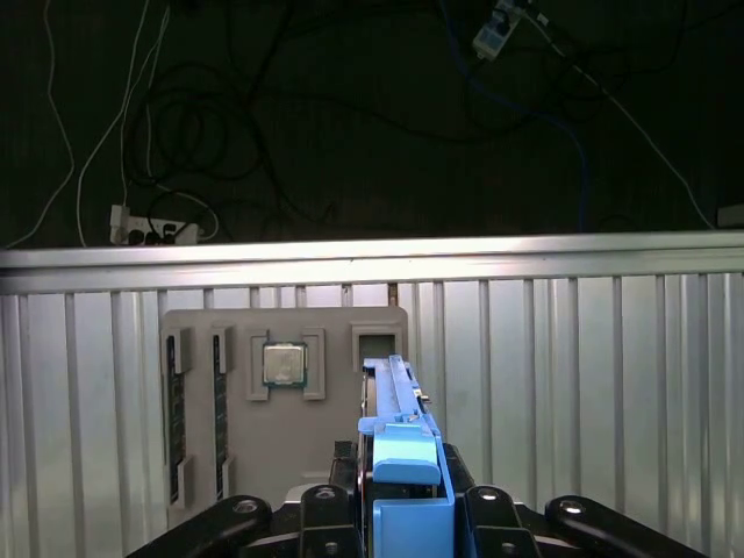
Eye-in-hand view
[request] The desk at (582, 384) from the disk at (392, 395), distance? Measure in centimetres. Round it. Just the number.
[reply] 29
[request] Give me the width of the processor chip, please. Measure in centimetres. Round it. Just the number.
[reply] 3
[request] In terms of depth, which comes first from the camera: the disk or the grey tray?
[reply] disk
[request] What's the as-the-crow-flies distance from the processor chip at (283, 364) to the grey tray at (290, 446)? Measure in centimetres. Round it. Just the number.
[reply] 7
